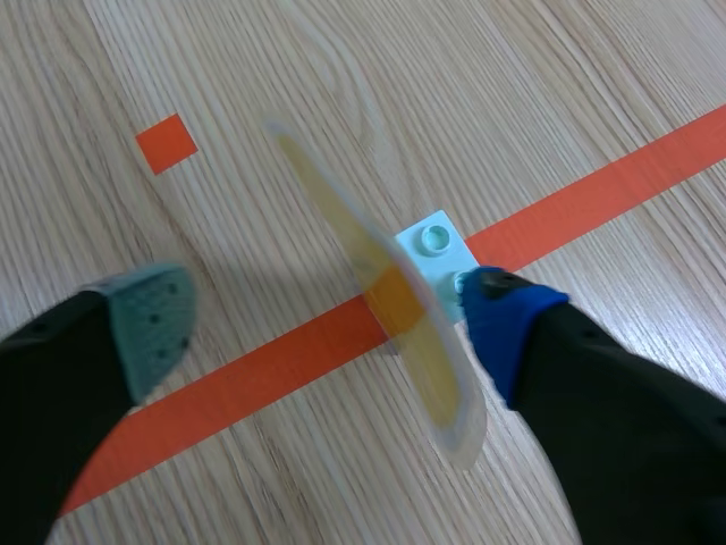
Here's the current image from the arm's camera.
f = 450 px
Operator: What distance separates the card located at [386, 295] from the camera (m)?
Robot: 0.169 meters
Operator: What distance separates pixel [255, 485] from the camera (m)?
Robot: 0.155 meters
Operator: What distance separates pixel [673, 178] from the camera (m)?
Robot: 0.180 meters
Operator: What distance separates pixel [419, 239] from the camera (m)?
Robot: 0.174 meters
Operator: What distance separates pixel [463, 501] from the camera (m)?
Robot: 0.154 meters
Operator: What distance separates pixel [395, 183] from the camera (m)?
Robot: 0.179 meters
